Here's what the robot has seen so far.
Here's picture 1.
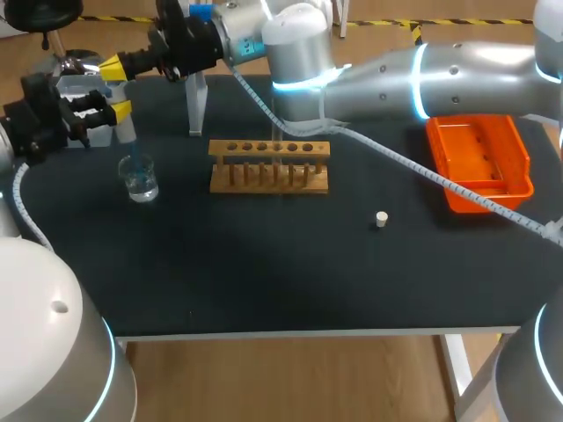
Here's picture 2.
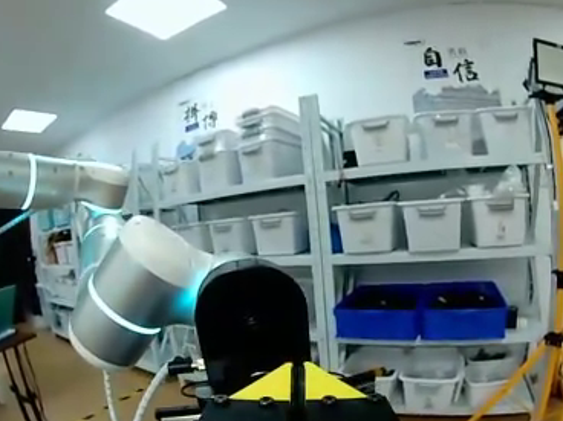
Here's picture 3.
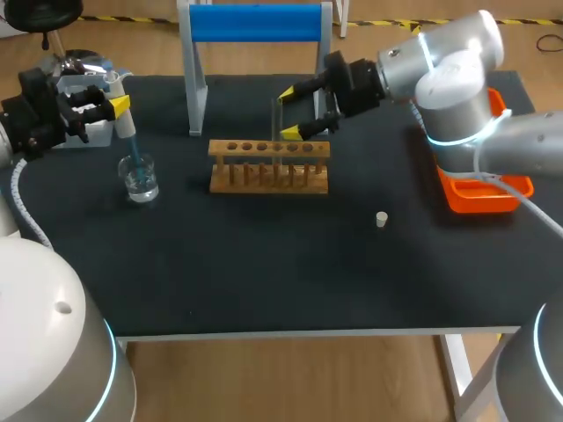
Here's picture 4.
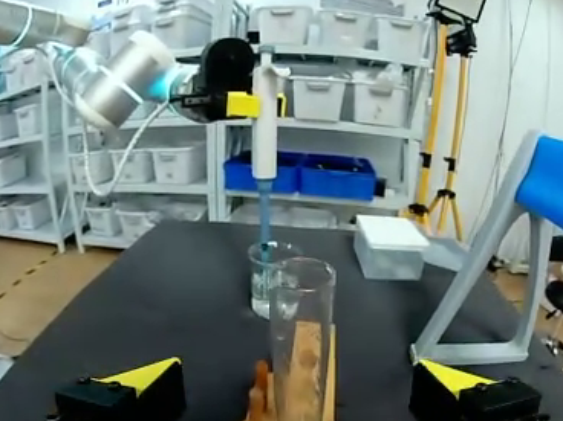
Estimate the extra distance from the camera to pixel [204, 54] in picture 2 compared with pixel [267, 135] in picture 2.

0.76 m

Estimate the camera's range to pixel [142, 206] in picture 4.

2.15 m

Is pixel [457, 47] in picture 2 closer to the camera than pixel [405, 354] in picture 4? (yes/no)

no

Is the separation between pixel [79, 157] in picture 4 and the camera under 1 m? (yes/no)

no

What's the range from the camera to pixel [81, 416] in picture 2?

1.56 m

